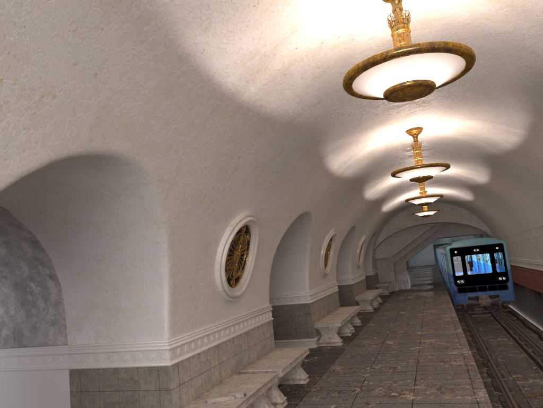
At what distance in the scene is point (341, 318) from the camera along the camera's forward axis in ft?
35.9

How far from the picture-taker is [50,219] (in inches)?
190

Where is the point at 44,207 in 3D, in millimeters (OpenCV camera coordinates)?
(-2263, 40, 4694)

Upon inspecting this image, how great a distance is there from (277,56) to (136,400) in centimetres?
377

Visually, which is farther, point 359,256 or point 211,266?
point 359,256

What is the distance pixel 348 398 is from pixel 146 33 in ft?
17.5

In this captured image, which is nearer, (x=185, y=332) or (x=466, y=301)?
(x=185, y=332)

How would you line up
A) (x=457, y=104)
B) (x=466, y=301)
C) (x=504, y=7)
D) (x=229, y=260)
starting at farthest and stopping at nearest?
(x=466, y=301) → (x=457, y=104) → (x=229, y=260) → (x=504, y=7)

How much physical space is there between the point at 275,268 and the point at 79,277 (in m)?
6.06

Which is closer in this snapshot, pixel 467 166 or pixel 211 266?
pixel 211 266

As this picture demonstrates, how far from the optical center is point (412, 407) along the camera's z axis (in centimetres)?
577

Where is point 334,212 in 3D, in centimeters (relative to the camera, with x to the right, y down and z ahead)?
(152, 21, 1135)

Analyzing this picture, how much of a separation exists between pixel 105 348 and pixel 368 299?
12.1 meters

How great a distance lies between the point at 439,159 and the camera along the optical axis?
11269 millimetres

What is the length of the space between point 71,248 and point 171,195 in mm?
1410

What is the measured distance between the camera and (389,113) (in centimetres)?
717

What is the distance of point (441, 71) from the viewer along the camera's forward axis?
348 cm

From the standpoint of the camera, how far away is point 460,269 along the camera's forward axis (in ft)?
59.3

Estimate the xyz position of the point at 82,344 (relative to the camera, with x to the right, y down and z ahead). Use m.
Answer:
(-2.10, 1.56, 5.23)

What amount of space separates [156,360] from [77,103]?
9.67ft

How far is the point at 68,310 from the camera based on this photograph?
17.4 feet

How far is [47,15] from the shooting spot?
2.50 meters

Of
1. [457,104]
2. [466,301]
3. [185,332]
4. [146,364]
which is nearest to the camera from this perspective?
[146,364]
